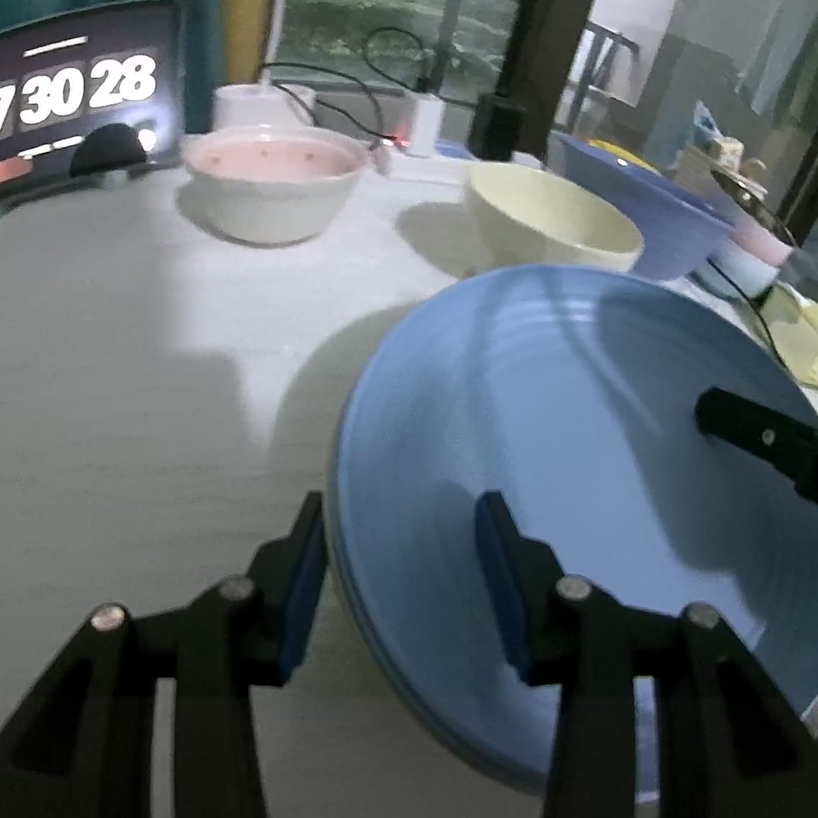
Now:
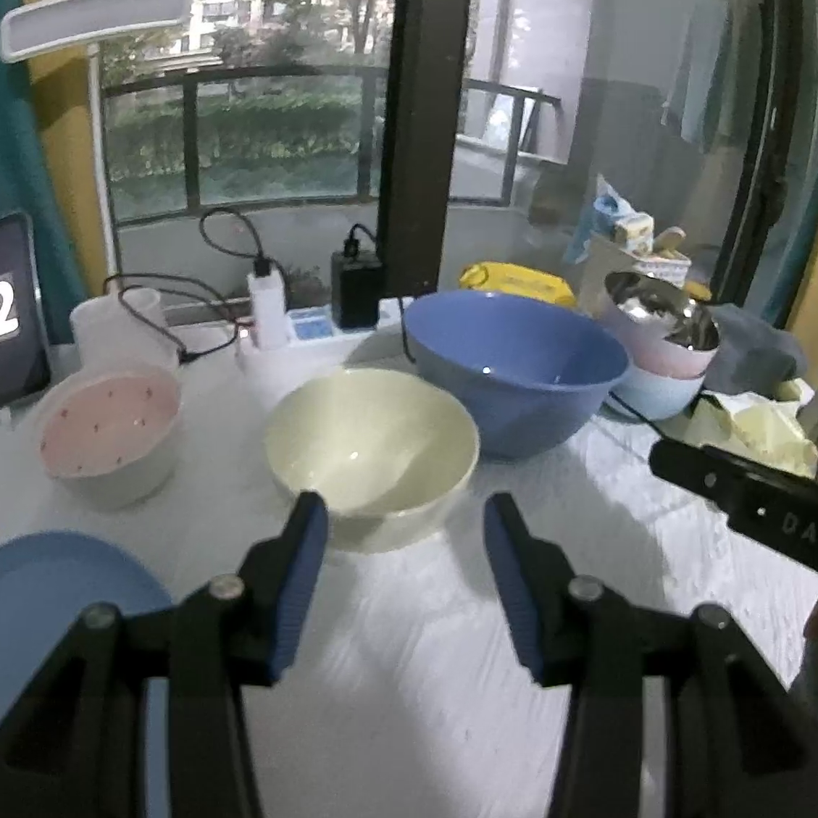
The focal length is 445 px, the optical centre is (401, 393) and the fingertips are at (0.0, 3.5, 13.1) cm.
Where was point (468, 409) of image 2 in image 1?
[624, 214]
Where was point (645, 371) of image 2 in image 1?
[738, 246]
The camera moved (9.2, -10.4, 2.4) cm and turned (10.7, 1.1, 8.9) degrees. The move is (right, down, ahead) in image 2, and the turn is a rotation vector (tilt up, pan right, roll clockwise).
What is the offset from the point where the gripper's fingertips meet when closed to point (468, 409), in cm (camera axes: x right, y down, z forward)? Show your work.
Match in image 1: (624, 214)
Lens distortion: too large to triangulate
Estimated depth ≈ 26.9 cm
Right of the camera = (x − centre x) × depth ÷ focal length = (468 − 401) × 26.9 ÷ 445 = 4.1 cm
Down from the camera = (y − centre y) × depth ÷ focal length = (409 − 393) × 26.9 ÷ 445 = 1.0 cm
From the fingertips = (right, down, depth) − fingertips = (4.1, 1.0, 26.9) − (0.0, 3.5, 13.1) = (4.1, -2.5, 13.8) cm
Between the fingers? no
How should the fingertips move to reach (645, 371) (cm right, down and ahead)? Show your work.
Match in image 1: (738, 246)
Lens distortion: too large to triangulate
Estimated depth ≈ 30.7 cm
Right of the camera ≈ 18.9 cm
Down from the camera ≈ -1.7 cm
From the fingertips = (right, down, depth) − fingertips = (18.9, -1.7, 30.7) − (0.0, 3.5, 13.1) = (18.9, -5.2, 17.6) cm
Between the fingers? no
